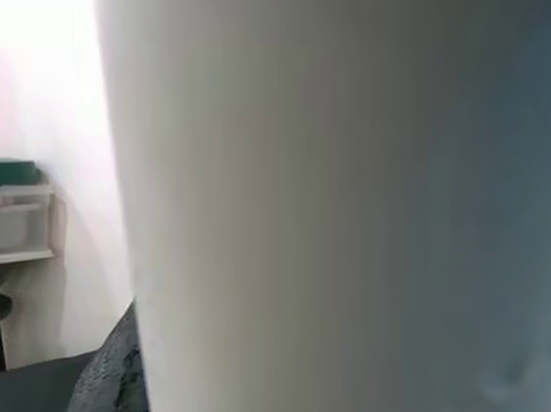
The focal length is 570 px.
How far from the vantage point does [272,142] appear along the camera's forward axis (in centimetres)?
5.4

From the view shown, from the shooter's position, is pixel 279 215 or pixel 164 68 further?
pixel 164 68

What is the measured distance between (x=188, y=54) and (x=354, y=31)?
0.106 ft

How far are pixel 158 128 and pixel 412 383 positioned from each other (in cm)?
4.9

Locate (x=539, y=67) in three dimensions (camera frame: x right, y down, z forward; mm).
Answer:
(24, -13, 52)

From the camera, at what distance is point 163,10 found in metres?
0.079

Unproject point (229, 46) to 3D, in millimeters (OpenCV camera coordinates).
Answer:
(-6, -20, 71)

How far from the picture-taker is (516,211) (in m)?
0.053

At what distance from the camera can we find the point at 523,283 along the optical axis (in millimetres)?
54

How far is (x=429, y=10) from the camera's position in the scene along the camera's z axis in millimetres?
50

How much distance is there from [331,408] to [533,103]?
0.034m

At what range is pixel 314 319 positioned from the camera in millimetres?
54

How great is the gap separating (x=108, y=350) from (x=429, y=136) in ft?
0.173

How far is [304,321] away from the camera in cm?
5.4

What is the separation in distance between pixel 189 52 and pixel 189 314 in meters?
0.037

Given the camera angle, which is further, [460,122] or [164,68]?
[164,68]

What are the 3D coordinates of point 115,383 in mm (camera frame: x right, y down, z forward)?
(-19, 21, 67)

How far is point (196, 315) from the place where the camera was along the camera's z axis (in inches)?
2.32

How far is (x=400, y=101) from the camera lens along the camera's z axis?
51 mm
